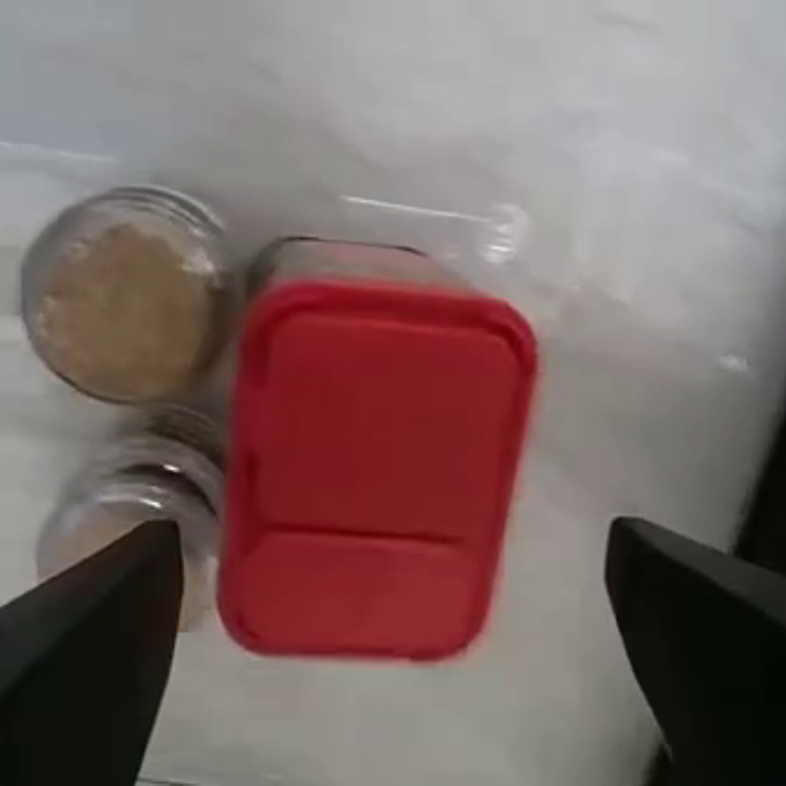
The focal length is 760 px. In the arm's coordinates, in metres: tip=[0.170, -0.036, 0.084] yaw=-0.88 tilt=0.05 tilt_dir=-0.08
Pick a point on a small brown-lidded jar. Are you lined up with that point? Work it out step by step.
Small brown-lidded jar: at (129, 294)
Spot straight below the gripper: (397, 509)
Gap right in the image ≈ -0.048 m
Gap up in the image ≈ 0.030 m
Image right, in the arm's axes = (cos(yaw), sin(yaw)) = (cos(-0.88), sin(-0.88)) = (0.637, -0.771)
Image up, in the arm's axes = (-sin(yaw), cos(yaw)) = (0.771, 0.637)
Move = gap right · image right + gap up · image up = -0.048 · (0.637, -0.771) + 0.030 · (0.771, 0.637) = (-0.007, 0.056) m
Target = tip + move = (0.170, -0.036) + (-0.007, 0.056) = (0.163, 0.020) m
Distance to move = √((-0.007)² + 0.056²) = 0.056 m
Lined up (within 0.02 m)? 0.056 ≥ 0.02, so no
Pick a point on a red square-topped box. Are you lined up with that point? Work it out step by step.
Red square-topped box: at (389, 368)
Spot straight below the gripper: (397, 509)
Gap right in the image ≈ -0.002 m
Gap up in the image ≈ 0.023 m
Image right, in the arm's axes = (cos(yaw), sin(yaw)) = (cos(-0.88), sin(-0.88)) = (0.637, -0.771)
Image up, in the arm's axes = (-sin(yaw), cos(yaw)) = (0.771, 0.637)
Move = gap right · image right + gap up · image up = -0.002 · (0.637, -0.771) + 0.023 · (0.771, 0.637) = (0.016, 0.016) m
Target = tip + move = (0.170, -0.036) + (0.016, 0.016) = (0.186, -0.020) m
Distance to move = √(0.016² + 0.016²) = 0.023 m
Lined up (within 0.02 m)? 0.023 ≥ 0.02, so no
